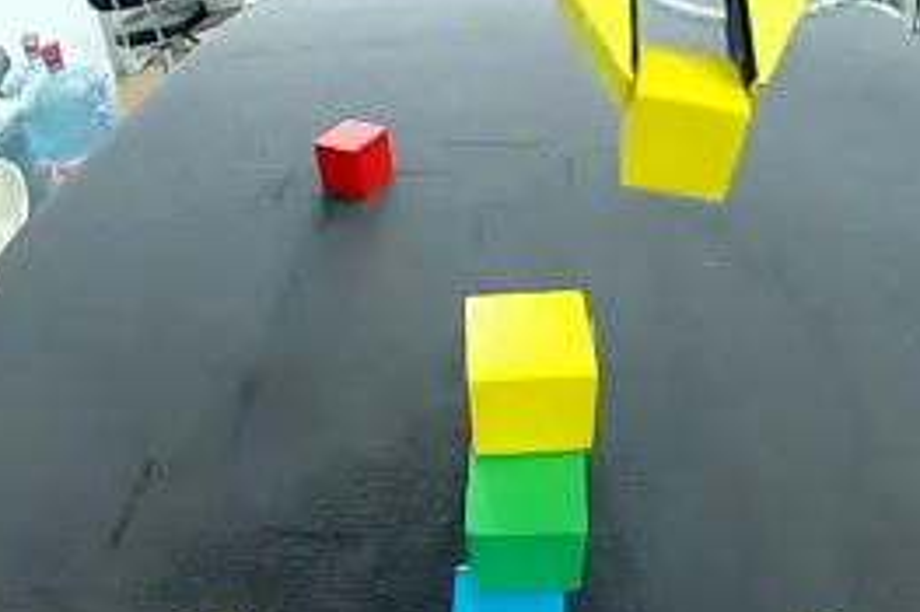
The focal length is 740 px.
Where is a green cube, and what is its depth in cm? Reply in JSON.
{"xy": [522, 501], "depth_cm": 18.6}
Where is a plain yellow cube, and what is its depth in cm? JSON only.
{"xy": [529, 344], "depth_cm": 18.2}
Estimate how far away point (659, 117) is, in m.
0.18
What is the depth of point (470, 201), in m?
0.39
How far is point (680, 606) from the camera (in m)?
0.22
